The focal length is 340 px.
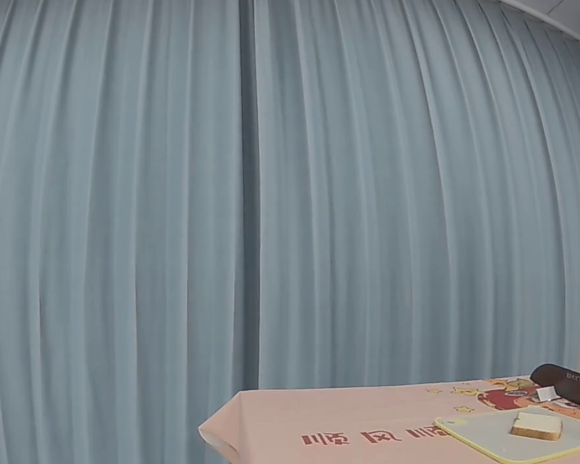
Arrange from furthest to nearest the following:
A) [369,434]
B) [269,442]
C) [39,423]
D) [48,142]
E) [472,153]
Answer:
[472,153]
[48,142]
[39,423]
[369,434]
[269,442]

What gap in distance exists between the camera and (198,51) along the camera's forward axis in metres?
1.44

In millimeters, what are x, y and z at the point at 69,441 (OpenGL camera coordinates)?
(-851, -798, -986)

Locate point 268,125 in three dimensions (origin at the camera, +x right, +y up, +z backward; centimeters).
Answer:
(-7.6, 42.4, -138.2)

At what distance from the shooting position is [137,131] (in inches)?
50.40

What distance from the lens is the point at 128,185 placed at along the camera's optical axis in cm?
124.0

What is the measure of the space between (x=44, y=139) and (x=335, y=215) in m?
1.23

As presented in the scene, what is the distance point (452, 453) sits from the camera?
373 millimetres

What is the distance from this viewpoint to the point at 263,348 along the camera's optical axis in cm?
116.2

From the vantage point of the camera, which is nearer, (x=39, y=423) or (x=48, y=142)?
(x=39, y=423)

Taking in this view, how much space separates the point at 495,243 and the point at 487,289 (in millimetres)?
236

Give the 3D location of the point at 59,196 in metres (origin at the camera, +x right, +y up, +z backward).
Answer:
(-0.905, 0.184, -1.200)

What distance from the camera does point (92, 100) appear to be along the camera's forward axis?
4.241 ft

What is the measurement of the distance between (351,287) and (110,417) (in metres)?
1.08

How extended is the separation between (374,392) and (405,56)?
1.60 meters

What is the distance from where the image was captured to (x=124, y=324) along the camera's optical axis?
112.1cm

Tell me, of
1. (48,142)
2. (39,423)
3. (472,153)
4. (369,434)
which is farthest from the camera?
(472,153)

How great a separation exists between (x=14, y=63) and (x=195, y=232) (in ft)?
4.15

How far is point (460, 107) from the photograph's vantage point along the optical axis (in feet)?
5.42

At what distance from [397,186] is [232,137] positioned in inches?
27.37

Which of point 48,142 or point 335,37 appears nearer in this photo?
point 48,142

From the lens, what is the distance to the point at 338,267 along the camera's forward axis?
135.9cm

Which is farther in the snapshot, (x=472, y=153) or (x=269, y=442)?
(x=472, y=153)
